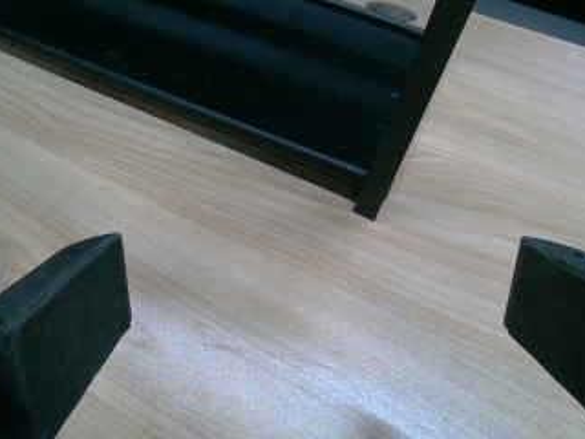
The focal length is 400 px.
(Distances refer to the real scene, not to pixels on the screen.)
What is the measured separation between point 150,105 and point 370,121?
5.29 inches

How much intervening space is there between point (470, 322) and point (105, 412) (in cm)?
15.3

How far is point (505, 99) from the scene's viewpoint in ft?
0.995

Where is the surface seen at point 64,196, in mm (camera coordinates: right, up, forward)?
(-114, 11, 196)

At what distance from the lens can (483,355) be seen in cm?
17.1

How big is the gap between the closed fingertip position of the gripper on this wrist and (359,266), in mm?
85

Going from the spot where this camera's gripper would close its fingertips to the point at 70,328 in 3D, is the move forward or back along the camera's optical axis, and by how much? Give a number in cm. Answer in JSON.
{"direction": "back", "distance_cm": 4.6}

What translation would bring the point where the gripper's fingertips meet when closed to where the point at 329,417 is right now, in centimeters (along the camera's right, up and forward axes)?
(0.8, -6.7, 3.5)

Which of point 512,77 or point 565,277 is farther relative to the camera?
point 512,77

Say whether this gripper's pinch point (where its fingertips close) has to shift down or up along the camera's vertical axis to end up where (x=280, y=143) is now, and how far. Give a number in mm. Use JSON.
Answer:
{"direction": "up", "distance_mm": 48}

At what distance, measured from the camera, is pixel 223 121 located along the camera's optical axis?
0.225 metres

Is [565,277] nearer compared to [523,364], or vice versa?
[565,277]

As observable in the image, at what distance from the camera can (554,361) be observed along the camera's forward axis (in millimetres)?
84

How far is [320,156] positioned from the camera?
21.4 cm

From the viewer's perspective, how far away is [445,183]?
23.6cm

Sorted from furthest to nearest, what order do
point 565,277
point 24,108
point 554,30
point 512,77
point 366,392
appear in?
point 554,30, point 512,77, point 24,108, point 366,392, point 565,277

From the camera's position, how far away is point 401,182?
232 mm

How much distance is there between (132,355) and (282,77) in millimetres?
187

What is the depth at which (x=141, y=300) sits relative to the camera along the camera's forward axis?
165 millimetres

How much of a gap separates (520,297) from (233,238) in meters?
0.128

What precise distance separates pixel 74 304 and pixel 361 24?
1.046 feet

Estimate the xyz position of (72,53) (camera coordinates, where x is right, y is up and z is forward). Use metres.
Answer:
(-0.143, 0.107, 0.251)

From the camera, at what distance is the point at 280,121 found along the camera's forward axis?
9.00 inches

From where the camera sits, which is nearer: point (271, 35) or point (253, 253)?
point (253, 253)

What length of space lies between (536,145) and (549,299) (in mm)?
228

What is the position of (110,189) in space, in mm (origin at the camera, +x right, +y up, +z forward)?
(-94, 15, 201)

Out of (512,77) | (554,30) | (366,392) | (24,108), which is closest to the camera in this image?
(366,392)
